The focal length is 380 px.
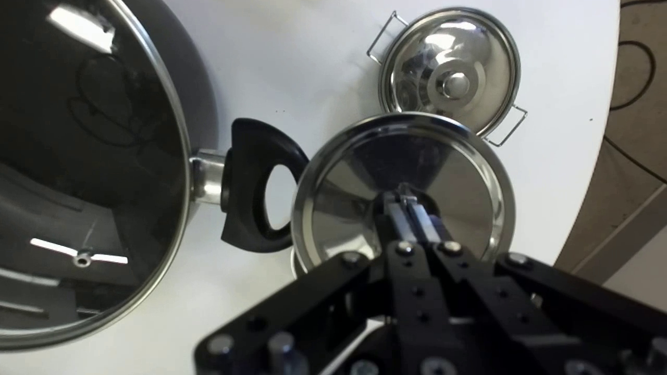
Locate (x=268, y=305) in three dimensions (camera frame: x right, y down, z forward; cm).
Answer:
(-1.7, 3.0, 9.8)

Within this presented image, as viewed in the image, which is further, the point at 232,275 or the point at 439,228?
the point at 232,275

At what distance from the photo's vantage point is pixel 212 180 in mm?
223

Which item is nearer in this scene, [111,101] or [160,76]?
[160,76]

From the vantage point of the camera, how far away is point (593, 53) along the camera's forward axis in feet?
0.997

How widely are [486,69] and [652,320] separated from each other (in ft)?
0.684

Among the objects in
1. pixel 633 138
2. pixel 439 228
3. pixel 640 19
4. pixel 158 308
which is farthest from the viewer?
pixel 633 138

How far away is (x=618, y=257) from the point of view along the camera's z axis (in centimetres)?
119.7

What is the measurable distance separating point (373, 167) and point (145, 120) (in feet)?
0.711

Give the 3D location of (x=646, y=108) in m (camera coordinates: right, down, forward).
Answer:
(0.882, -0.226, 1.083)

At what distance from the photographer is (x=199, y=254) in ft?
1.183

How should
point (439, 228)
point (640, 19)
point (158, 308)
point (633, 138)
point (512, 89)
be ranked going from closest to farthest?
point (439, 228) → point (512, 89) → point (158, 308) → point (640, 19) → point (633, 138)

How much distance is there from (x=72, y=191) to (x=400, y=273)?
0.329 meters

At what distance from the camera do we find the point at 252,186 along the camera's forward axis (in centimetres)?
21.6

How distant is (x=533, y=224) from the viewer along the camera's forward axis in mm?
355

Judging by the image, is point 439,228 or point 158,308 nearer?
point 439,228

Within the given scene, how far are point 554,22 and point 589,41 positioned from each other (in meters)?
0.034

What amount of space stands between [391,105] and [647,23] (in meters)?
1.120

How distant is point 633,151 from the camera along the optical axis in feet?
3.708

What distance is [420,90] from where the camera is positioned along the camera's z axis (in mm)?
270

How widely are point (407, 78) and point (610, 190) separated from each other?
1210 millimetres

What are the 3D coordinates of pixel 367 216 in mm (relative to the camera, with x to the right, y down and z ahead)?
(16, 14, 191)

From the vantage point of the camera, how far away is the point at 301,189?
0.190m
